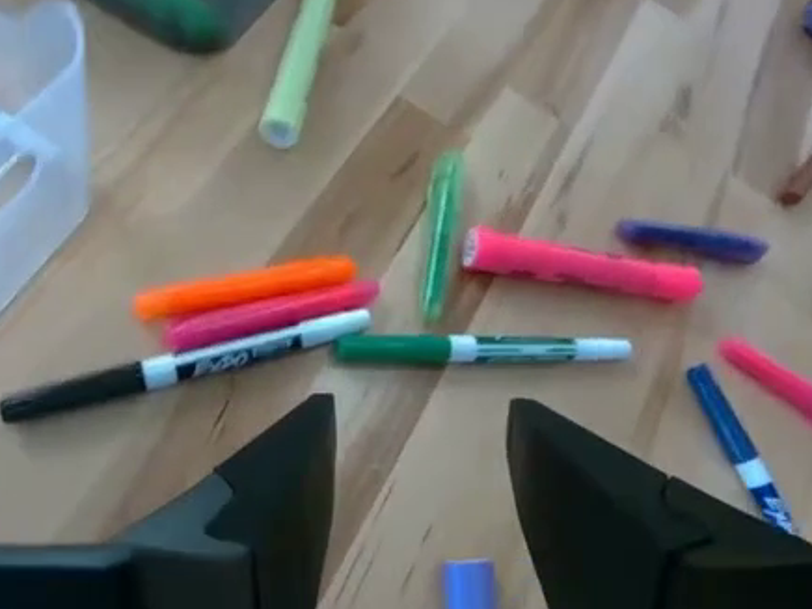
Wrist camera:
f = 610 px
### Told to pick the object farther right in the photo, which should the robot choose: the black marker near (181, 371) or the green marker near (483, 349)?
the green marker

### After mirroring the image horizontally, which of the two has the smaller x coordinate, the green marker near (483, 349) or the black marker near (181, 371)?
the green marker

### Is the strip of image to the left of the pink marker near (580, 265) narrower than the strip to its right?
no

